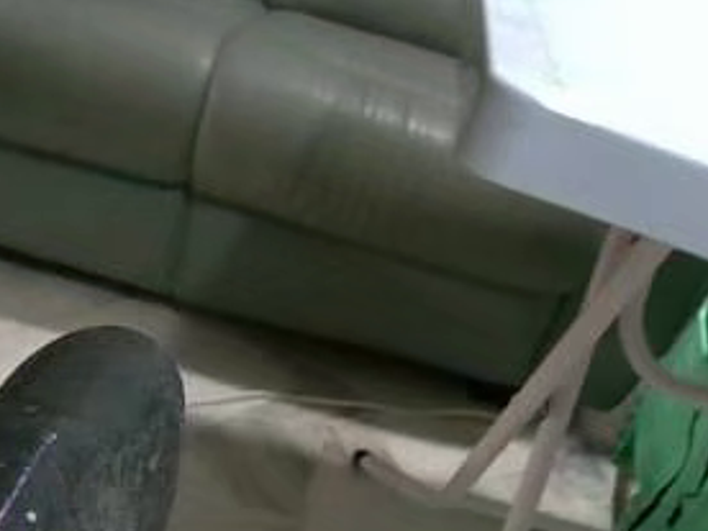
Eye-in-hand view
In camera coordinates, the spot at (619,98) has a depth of 49.4 cm.
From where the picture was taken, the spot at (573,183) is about 44.1 cm away.
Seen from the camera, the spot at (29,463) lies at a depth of 7.2 cm.
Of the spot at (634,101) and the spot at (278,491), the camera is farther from the spot at (278,491).
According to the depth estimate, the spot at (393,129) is 127.9 cm from the camera.
